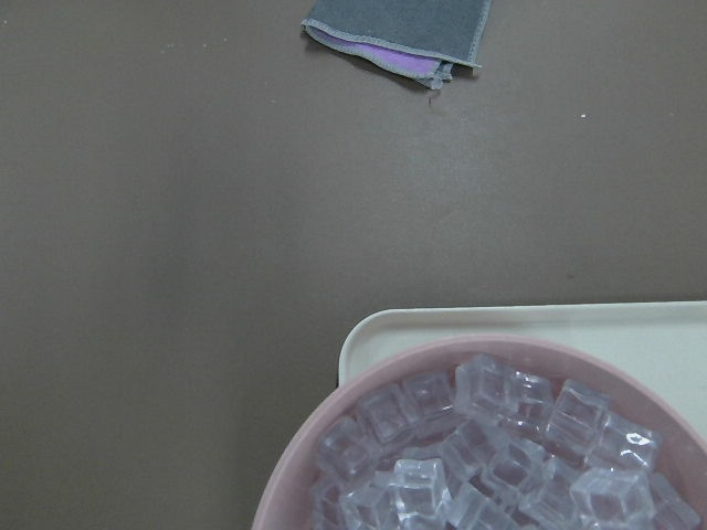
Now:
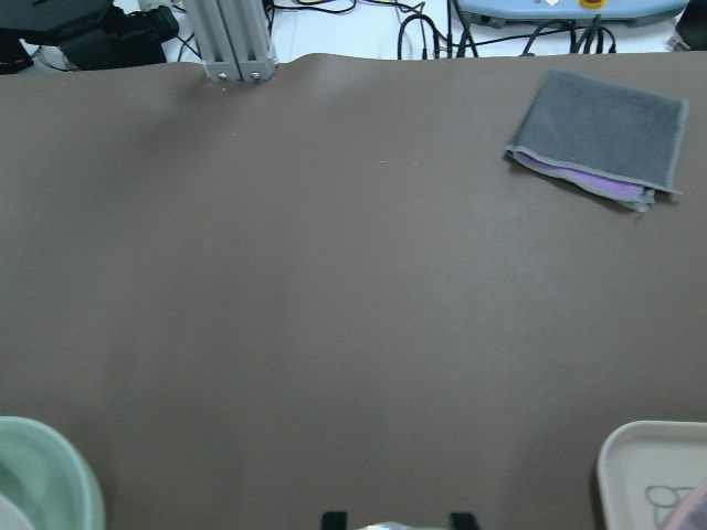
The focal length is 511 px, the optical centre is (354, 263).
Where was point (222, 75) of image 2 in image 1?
out of view
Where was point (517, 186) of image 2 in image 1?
[312, 66]
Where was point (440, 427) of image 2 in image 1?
[203, 328]
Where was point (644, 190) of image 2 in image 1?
[441, 64]
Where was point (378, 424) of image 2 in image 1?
[141, 329]
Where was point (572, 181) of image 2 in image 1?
[368, 58]
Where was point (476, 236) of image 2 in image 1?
[261, 126]
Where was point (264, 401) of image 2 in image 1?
[29, 314]
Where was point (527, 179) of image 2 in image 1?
[323, 58]
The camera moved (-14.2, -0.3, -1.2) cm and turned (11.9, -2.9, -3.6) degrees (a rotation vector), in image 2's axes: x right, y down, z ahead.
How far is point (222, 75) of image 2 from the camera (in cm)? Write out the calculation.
Same point in image 1: out of view, so can't triangulate
Depth by eye: about 50.7 cm
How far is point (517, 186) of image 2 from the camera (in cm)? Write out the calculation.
Same point in image 1: (312, 66)
Lens distortion: small
Without the rotation = (312, 66) rotated by (-11.9, 2.9, 3.6) degrees = (348, 179)
Parallax in x = 348 - 517 = -169 px
Pixels from centre = 348 - 354 = -6 px
Depth = (focal length * move right - pixels from centre * move ahead) / parallax = (511 * (-14.2) - (-6) * (-1.2)) / (-169) = (-7256.2 - 7.2) / (-169) = -7263.4 / (-169) = 43.0 cm
